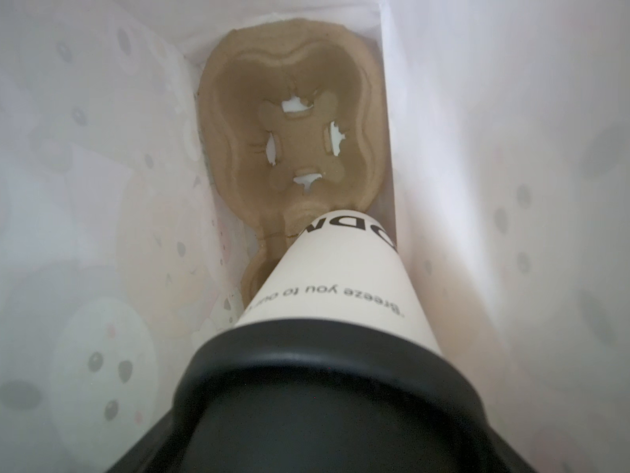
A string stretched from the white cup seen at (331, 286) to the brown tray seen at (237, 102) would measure 14.9cm.
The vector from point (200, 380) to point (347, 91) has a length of 16.1cm.
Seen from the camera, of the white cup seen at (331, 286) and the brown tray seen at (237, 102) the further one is the brown tray.
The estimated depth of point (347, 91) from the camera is 16.5cm.
